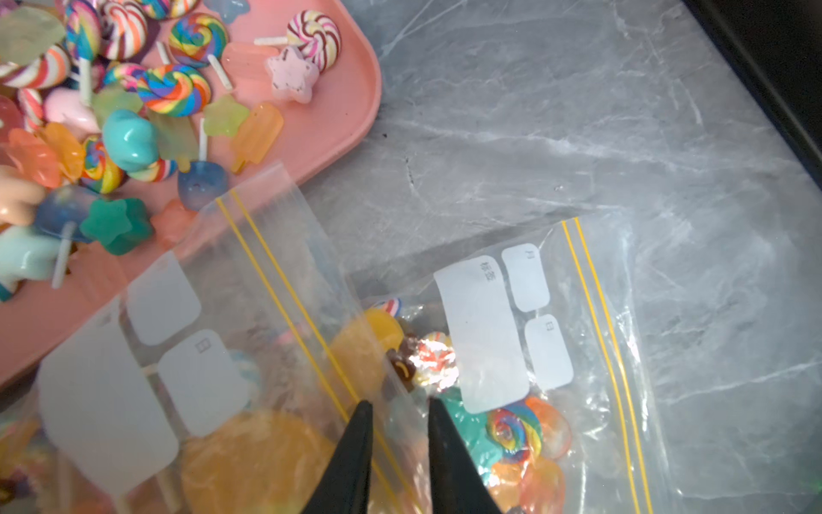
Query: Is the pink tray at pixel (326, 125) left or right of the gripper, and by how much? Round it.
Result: left 0.04 metres
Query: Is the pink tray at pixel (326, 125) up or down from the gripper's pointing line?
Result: up
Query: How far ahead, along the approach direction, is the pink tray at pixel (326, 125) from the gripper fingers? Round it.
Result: around 0.09 metres
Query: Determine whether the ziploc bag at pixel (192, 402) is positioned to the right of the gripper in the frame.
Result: nope
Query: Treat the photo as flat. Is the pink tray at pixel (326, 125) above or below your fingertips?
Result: above
